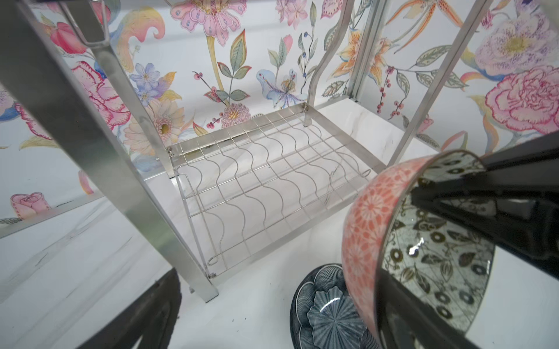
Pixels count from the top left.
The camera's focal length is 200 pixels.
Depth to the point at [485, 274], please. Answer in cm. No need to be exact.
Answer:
13 centimetres
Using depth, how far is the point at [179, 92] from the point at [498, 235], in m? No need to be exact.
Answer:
0.51 metres
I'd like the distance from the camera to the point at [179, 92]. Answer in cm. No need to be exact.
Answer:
44 centimetres
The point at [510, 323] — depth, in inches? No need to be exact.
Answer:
11 inches
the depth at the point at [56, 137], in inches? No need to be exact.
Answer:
4 inches
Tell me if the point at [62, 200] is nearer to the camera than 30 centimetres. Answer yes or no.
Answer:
no
